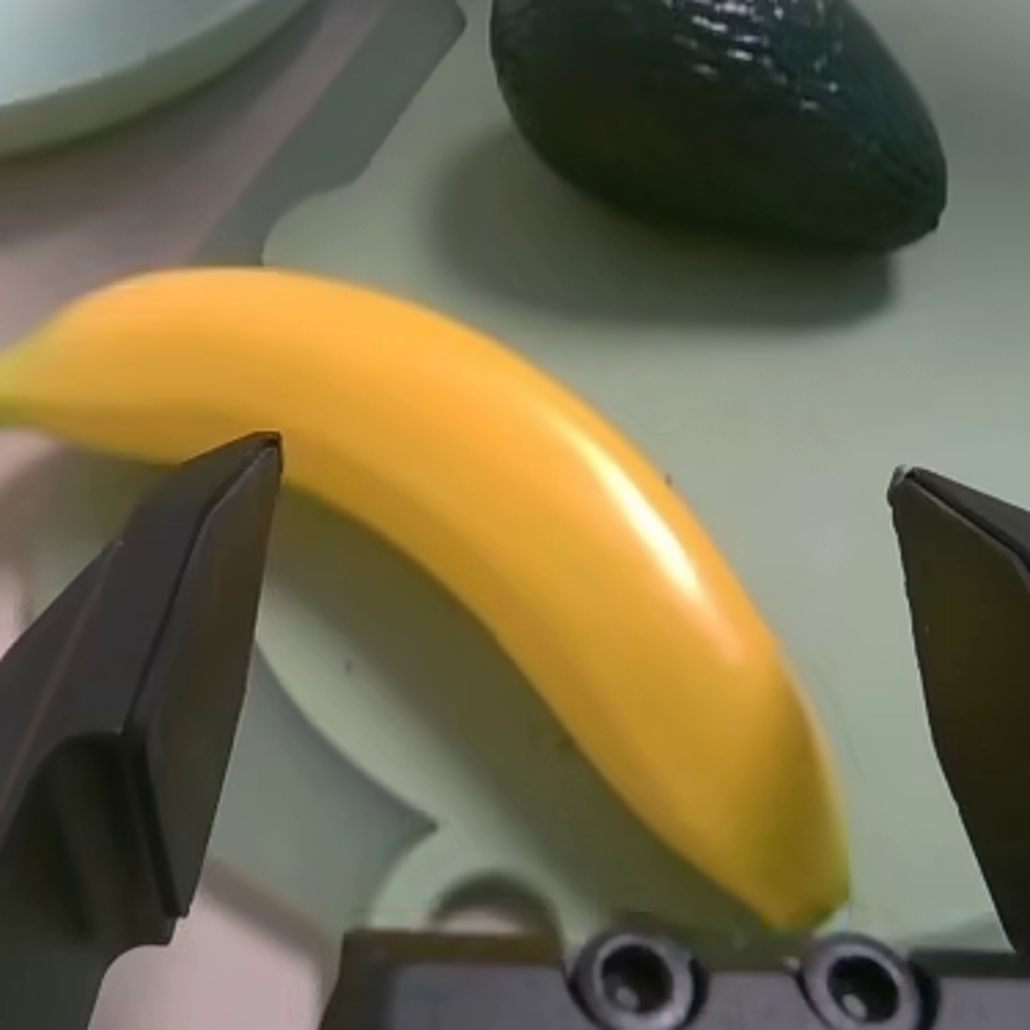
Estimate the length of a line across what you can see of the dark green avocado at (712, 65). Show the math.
Actual size ~ 8.4 cm
Edges: (489, 40), (912, 88)
Size in the image = sqrt((912 - 489)**2 + (88 - 40)**2) = 426 px
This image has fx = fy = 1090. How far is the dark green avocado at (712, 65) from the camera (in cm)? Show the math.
Distance = focal length * actual size / size in the image = 1090 * 8.4 / 426 = 21.5 cm
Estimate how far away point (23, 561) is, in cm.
19.2
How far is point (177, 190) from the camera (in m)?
0.25
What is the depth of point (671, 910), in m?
0.15
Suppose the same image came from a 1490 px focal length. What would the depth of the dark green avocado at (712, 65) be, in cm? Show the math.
Distance = focal length * actual size / size in the image = 1490 * 8.4 / 426 = 29.4 cm
